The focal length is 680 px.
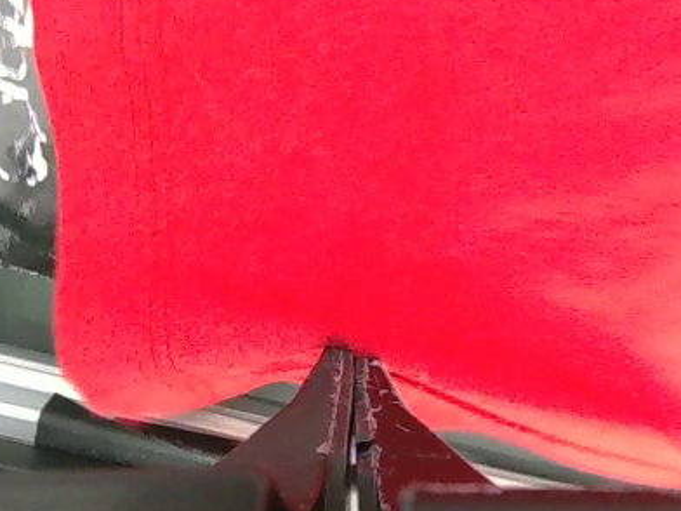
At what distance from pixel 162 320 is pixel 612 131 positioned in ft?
0.297

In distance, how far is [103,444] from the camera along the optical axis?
179 millimetres

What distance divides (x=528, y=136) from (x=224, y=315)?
0.219ft

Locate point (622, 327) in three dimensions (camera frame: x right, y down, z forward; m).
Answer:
(0.051, 0.013, 0.120)

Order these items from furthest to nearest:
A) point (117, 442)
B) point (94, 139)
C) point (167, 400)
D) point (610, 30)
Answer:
point (117, 442) > point (167, 400) > point (94, 139) > point (610, 30)

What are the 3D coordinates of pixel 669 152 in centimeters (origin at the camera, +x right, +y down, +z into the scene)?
(5.2, -1.6, 10.6)

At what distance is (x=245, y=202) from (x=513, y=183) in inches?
1.83

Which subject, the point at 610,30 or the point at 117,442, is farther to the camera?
the point at 117,442

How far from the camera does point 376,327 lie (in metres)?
0.132

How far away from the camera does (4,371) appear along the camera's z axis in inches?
7.17

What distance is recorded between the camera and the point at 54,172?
148 mm

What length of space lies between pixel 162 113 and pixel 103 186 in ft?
0.063

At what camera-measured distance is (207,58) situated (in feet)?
0.362

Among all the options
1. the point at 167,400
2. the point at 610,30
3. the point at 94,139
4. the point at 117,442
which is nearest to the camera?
the point at 610,30

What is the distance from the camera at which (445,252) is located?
0.121 meters

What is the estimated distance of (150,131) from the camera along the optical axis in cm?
11.8

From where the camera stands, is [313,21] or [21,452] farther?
[21,452]

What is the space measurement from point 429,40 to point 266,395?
0.326 ft

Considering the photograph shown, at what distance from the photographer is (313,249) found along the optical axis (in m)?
0.125

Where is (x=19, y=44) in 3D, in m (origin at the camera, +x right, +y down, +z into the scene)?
(-0.063, -0.042, 0.137)

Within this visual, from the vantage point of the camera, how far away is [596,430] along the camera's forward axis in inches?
5.40

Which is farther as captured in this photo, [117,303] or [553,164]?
[117,303]
